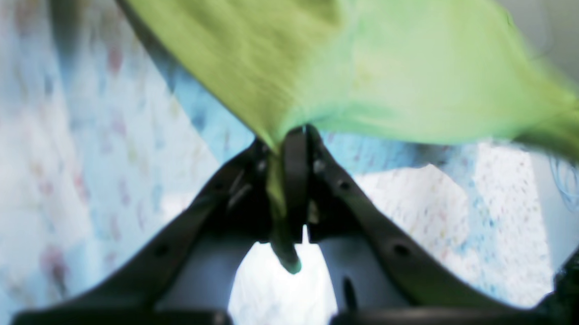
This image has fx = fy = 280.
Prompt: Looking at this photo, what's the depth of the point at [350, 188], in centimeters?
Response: I'd estimate 8.6 centimeters.

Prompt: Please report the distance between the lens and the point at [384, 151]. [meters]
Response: 0.352 meters, roughly.

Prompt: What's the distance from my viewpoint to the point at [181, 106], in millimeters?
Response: That's 253 millimeters.

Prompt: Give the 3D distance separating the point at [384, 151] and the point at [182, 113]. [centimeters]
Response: My estimate is 24.2 centimeters.

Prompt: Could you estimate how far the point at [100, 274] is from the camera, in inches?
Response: I'd say 7.9 inches.

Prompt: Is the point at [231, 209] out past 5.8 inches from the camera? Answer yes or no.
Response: no

